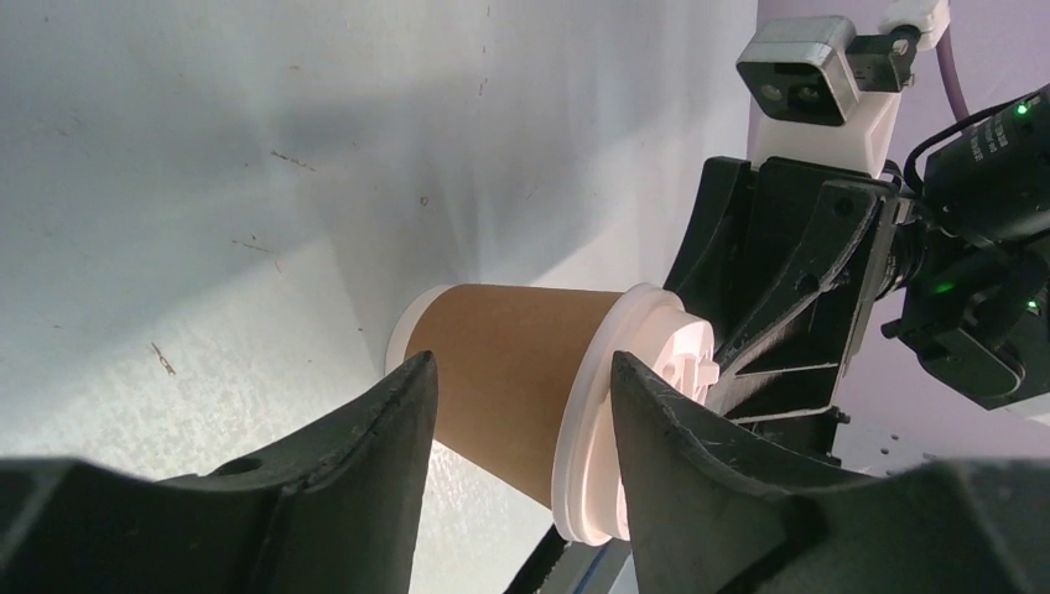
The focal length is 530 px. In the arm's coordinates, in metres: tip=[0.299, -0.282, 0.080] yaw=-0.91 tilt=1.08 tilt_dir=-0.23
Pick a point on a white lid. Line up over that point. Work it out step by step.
White lid: pixel (646, 328)
Where the gripper would land: (349, 315)
Error right in the image ≈ 0.039 m
Error up in the image ≈ 0.003 m
Image right, in the arm's axes = (cos(yaw), sin(yaw)) = (cos(-0.91), sin(-0.91)) = (0.614, -0.790)
Image up, in the arm's axes = (-sin(yaw), cos(yaw)) = (0.790, 0.614)
Move = error right × image right + error up × image up = 0.039 × (0.614, -0.790) + 0.003 × (0.790, 0.614) = (0.026, -0.029) m
Goal = tip + move = (0.299, -0.282) + (0.026, -0.029) = (0.325, -0.311) m
Distance to move = √(0.026² + (-0.029)²) = 0.039 m
Lined up to begin with (within 0.02 m)? 0.039 ≥ 0.02, so no
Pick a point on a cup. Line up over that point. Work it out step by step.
Cup: pixel (523, 340)
Where the gripper would land: (349, 315)
Error right in the image ≈ 0.026 m
Error up in the image ≈ -0.006 m
Image right, in the arm's axes = (cos(yaw), sin(yaw)) = (cos(-0.91), sin(-0.91)) = (0.614, -0.790)
Image up, in the arm's axes = (-sin(yaw), cos(yaw)) = (0.790, 0.614)
Move = error right × image right + error up × image up = 0.026 × (0.614, -0.790) + (-0.006) × (0.790, 0.614) = (0.011, -0.024) m
Goal = tip + move = (0.299, -0.282) + (0.011, -0.024) = (0.310, -0.306) m
Distance to move = √(0.011² + (-0.024)²) = 0.026 m
Lined up to begin with (within 0.02 m)? 0.026 ≥ 0.02, so no
